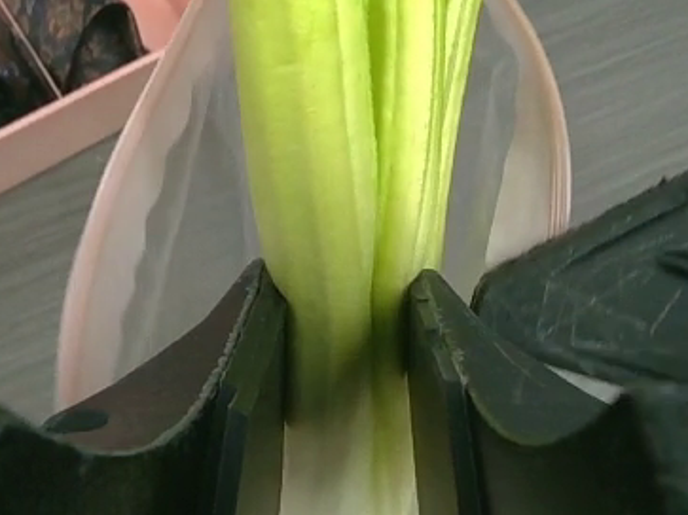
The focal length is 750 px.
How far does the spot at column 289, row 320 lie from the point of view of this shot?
5 inches
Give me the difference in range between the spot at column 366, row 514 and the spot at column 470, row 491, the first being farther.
3 inches
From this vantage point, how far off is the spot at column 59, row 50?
17 inches
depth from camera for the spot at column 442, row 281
5 inches
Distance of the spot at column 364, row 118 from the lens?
4 inches
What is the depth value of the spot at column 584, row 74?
22 inches
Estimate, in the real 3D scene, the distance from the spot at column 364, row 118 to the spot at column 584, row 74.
19 inches
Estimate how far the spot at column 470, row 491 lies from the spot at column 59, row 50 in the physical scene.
17 inches
